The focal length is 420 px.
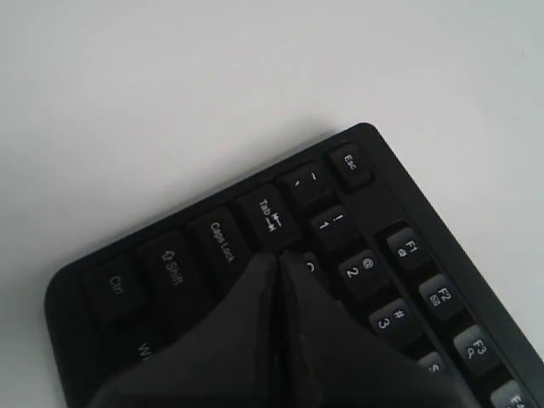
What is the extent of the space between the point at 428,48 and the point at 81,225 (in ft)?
0.590

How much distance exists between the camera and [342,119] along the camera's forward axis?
19.2 cm

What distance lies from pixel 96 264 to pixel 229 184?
59mm

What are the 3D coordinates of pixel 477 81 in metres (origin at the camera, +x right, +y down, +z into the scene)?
(0.101, -0.052, 0.206)

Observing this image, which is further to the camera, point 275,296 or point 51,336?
point 51,336

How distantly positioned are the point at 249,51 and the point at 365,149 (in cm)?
7.8

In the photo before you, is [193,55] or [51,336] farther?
[193,55]

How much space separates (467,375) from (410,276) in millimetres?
34

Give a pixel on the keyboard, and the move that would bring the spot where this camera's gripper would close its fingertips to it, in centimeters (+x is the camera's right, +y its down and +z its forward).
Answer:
(377, 162), offset (4.0, -4.4, 4.4)

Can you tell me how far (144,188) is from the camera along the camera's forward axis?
0.170 m

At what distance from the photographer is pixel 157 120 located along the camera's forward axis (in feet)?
0.599

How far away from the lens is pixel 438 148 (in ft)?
0.626

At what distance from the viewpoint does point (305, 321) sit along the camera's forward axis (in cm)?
7.8

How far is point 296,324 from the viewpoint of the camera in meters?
0.078

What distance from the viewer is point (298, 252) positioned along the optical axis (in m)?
0.147

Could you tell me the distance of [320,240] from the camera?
149mm

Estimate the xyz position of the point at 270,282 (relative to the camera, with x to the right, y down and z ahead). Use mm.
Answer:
(0, 22, 96)
